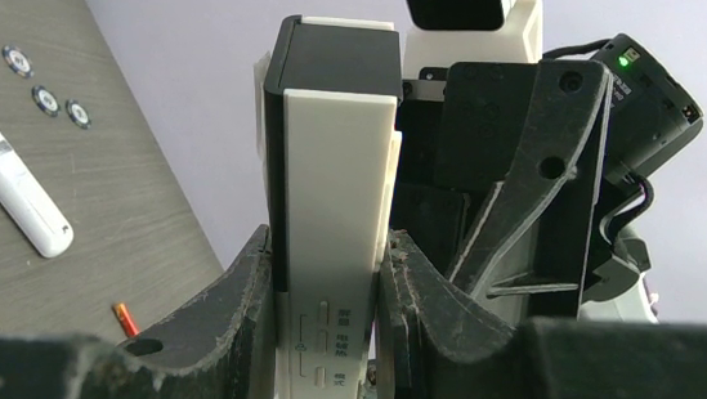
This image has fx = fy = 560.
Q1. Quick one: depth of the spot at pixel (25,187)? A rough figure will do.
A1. ~50 cm.

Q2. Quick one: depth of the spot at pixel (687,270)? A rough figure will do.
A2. ~83 cm.

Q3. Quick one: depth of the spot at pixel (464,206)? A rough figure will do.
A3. ~22 cm.

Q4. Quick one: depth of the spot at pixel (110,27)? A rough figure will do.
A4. ~89 cm.

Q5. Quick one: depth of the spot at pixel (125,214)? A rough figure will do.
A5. ~68 cm.

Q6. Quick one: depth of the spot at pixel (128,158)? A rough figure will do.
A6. ~75 cm.

